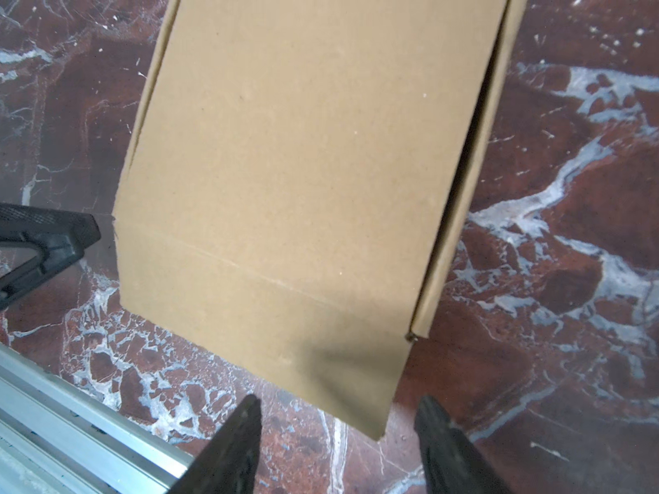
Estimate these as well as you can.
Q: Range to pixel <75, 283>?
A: about 8.6 inches
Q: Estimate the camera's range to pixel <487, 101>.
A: about 3.8 inches
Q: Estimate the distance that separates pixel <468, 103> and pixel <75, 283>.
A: about 11.1 inches
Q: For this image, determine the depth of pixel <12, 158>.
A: about 9.8 inches
